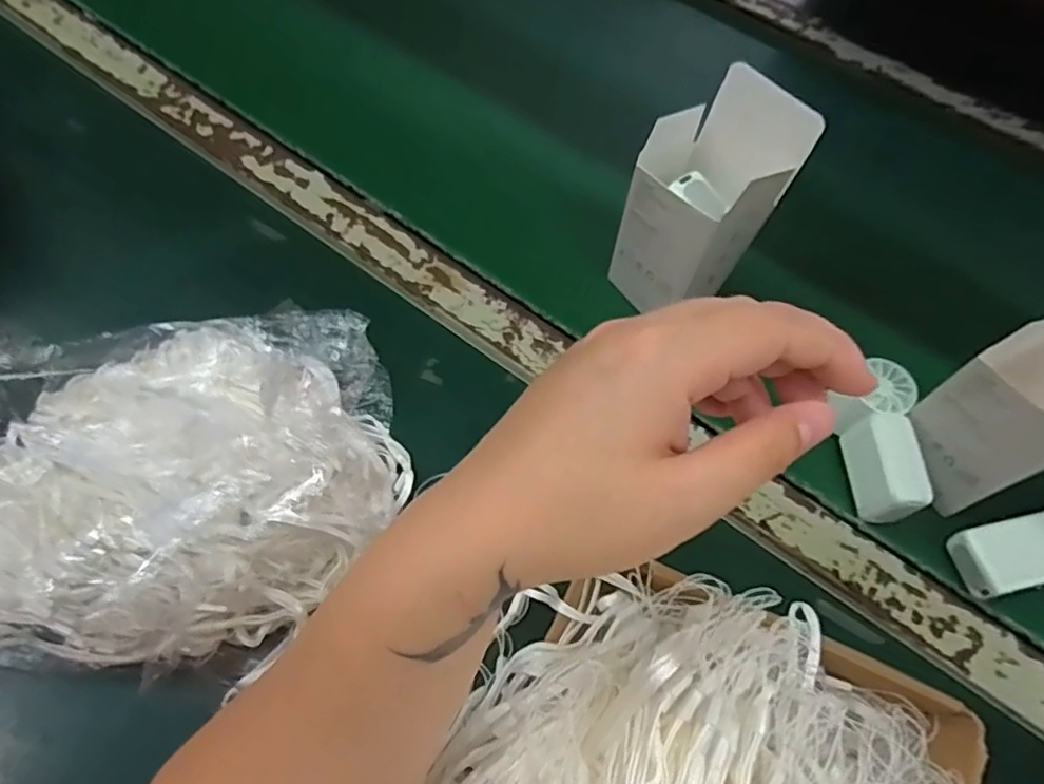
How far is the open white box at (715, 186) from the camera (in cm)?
39.3
